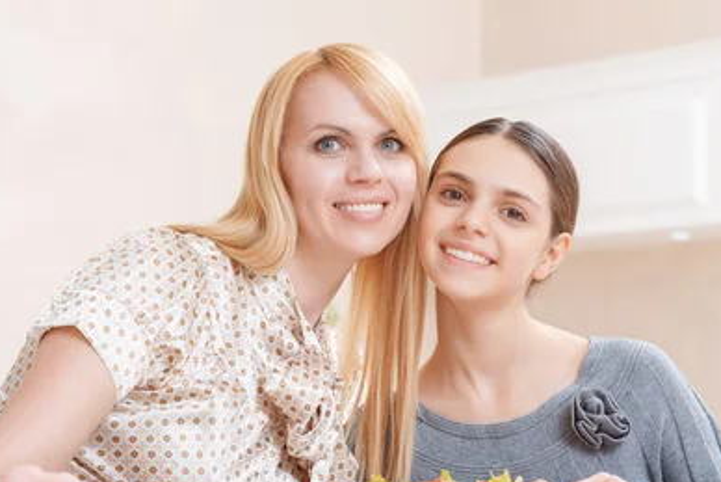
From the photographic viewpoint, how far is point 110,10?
13.8 feet

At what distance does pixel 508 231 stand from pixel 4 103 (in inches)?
91.7

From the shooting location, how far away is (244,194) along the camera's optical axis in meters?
1.83

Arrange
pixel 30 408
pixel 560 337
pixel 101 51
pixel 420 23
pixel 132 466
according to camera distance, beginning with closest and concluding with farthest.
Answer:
pixel 30 408 → pixel 132 466 → pixel 560 337 → pixel 101 51 → pixel 420 23

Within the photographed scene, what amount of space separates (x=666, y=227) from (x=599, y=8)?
1202 millimetres

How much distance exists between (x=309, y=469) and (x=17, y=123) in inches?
94.1

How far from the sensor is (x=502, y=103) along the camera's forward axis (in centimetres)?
455

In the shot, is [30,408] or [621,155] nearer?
[30,408]

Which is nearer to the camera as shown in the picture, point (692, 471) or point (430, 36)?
point (692, 471)

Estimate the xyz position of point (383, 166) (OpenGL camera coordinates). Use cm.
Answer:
(3, 10, -183)

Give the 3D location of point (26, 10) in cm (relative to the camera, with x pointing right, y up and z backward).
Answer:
(-92, 64, -397)

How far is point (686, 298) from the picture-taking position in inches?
183

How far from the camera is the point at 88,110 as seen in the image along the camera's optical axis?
4.11 m

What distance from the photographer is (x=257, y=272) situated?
175 cm

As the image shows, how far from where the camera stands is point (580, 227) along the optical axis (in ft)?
14.4

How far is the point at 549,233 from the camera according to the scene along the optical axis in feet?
6.41

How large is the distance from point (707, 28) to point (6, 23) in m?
2.33

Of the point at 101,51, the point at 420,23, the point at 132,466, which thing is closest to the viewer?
the point at 132,466

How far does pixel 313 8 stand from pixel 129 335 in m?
3.50

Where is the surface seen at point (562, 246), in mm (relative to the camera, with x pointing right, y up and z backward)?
(283, -8, -2004)

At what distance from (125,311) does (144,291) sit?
5cm

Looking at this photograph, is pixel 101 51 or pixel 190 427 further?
pixel 101 51

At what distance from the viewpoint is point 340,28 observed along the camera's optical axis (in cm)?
498
